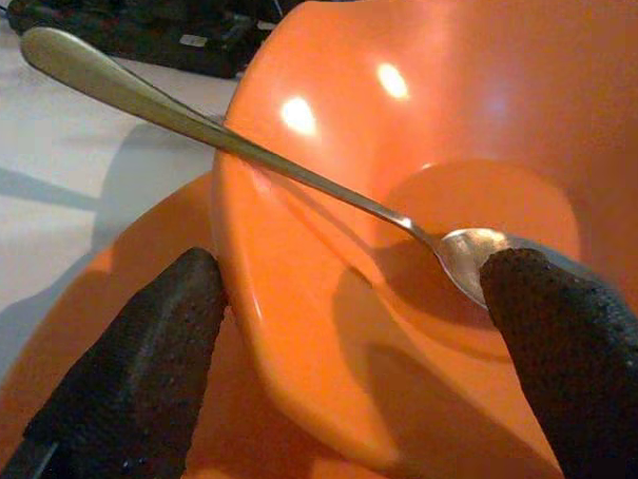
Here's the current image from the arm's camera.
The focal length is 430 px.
Input: Can you tell me whether point (375, 25) or the shiny spoon at (256, 155) is closer to the camera?
Output: The shiny spoon at (256, 155)
Input: Straight-line distance, the shiny spoon at (256, 155) to point (375, 25), in millimeters?
Output: 88 mm
Input: Does point (287, 123) appear closer to the camera than point (215, 213) in this picture? True or false?
Output: False
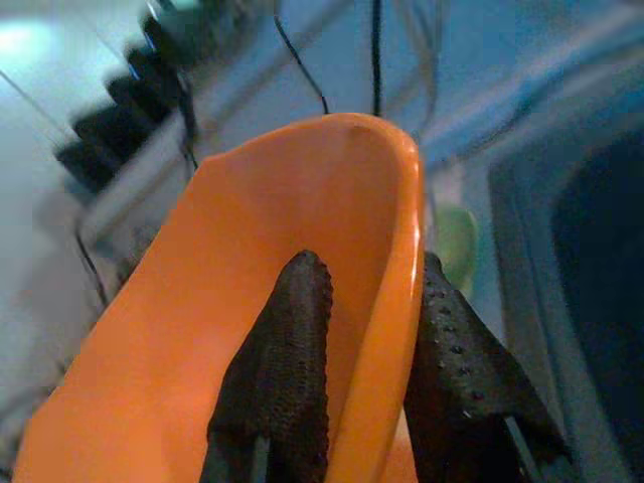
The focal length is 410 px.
Input: Can you tell me whether point (109, 318) or point (357, 130) is closer to the camera?
Output: Point (357, 130)
Input: Straight-line distance, point (438, 126) to point (357, 130), in millimeters?
Output: 358 mm
Input: Does point (524, 138) appear closer to the camera than point (429, 403) in this picture? True or false?
Output: False
